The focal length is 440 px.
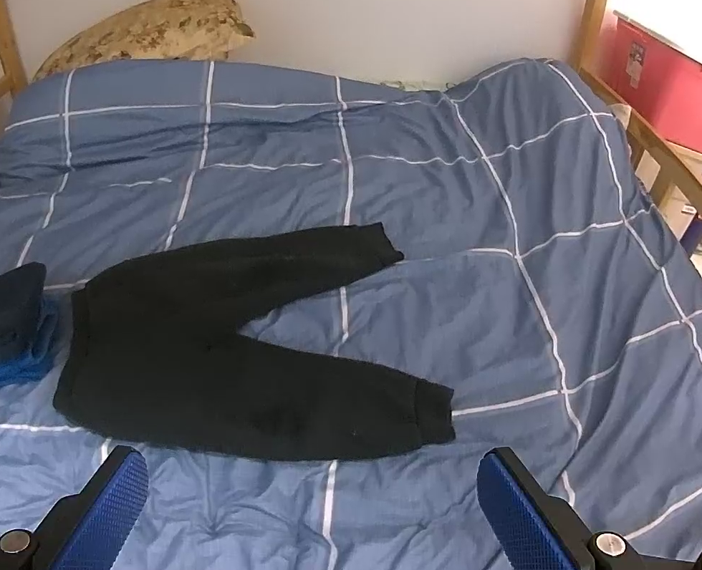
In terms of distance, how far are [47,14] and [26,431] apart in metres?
1.301

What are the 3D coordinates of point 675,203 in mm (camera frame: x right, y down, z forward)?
(782, -211, 842)

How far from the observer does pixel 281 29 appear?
1.132 m

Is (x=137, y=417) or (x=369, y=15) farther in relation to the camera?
(x=369, y=15)

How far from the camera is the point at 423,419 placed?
0.529 metres

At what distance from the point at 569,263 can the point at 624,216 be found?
0.819ft

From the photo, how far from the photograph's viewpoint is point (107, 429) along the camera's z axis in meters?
0.491

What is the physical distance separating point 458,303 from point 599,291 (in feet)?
0.876

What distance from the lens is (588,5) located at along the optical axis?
1.013 metres

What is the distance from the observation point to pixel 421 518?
0.449 m

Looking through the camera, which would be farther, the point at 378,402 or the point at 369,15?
the point at 369,15

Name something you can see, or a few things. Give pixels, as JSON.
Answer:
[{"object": "red box", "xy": [679, 87]}]

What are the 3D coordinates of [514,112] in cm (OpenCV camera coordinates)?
(41.5, -43.7, 100.0)

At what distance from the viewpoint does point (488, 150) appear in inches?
37.69

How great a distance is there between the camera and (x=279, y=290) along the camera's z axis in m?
0.670

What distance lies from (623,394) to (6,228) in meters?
1.174

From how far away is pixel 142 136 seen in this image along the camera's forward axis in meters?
0.880

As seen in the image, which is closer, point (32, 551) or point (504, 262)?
point (32, 551)
